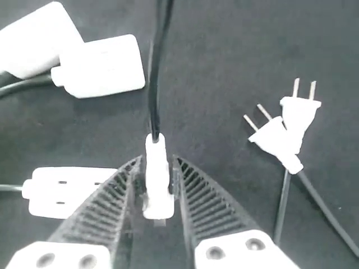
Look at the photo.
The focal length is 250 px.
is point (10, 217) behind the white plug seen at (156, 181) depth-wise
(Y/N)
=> Y
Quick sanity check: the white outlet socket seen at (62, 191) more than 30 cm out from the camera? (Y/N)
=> N
